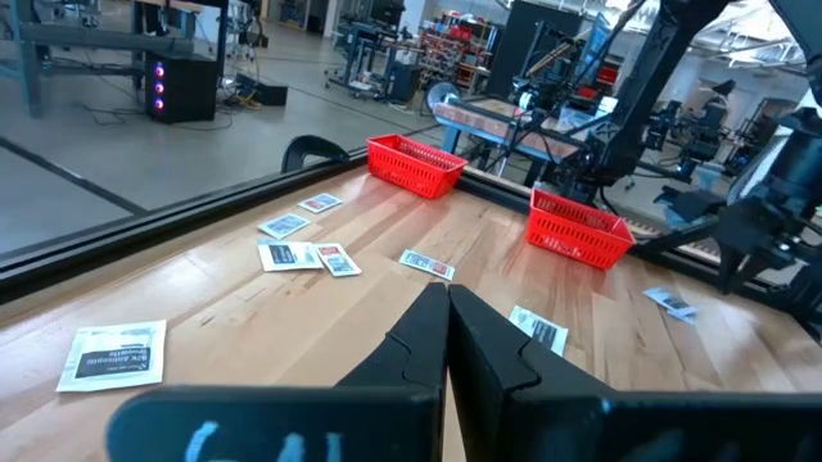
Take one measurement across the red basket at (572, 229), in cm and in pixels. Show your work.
Actual size ≈ 13.8 cm
Opposite edges: (530, 216), (627, 248)
Size in pixels = √((627 - 530)² + (248 - 216)²) = 102 px
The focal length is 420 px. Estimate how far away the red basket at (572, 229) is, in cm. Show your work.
Distance = focal length · actual size / size in pixels = 420 · 13.8 / 102 = 56.8 cm
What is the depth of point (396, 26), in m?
3.813
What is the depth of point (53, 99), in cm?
267.8
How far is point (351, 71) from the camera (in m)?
4.041
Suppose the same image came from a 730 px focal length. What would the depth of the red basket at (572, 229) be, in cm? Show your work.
Distance = focal length · actual size / size in pixels = 730 · 13.8 / 102 = 98.8 cm
